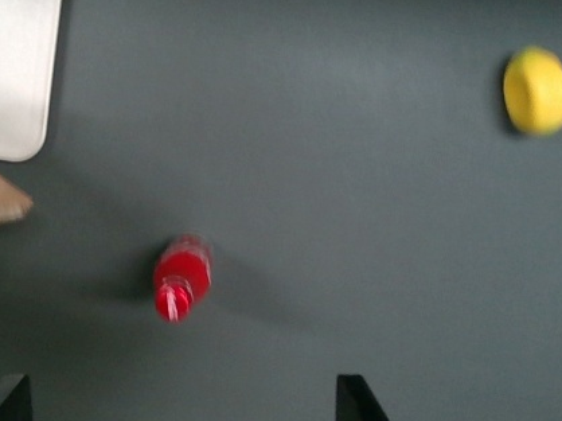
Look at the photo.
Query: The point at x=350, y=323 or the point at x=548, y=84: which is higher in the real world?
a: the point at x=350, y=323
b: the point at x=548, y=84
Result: b
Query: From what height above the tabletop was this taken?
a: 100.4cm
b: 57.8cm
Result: b
